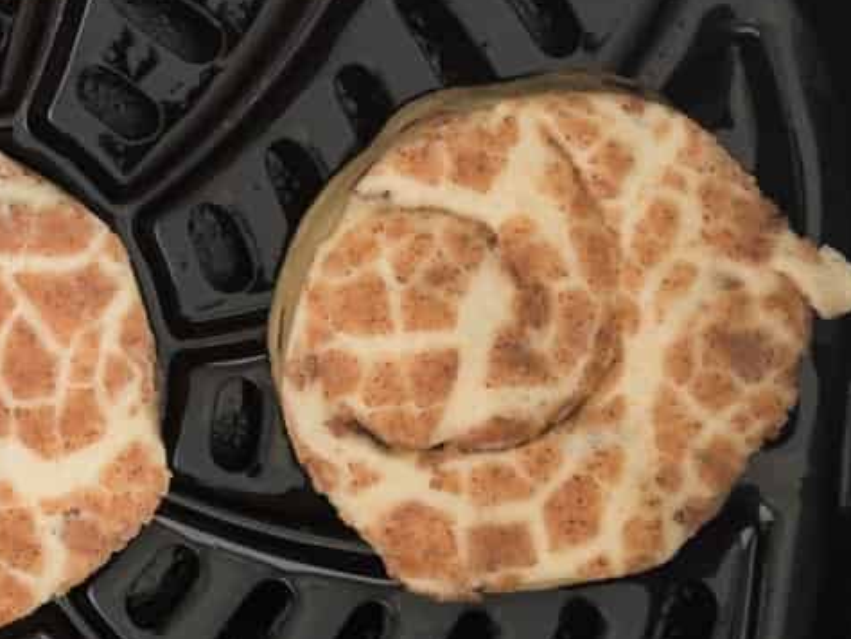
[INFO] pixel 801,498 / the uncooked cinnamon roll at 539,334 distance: 3.8 cm.
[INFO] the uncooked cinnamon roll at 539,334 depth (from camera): 42.5 cm.
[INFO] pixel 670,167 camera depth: 42.1 cm.
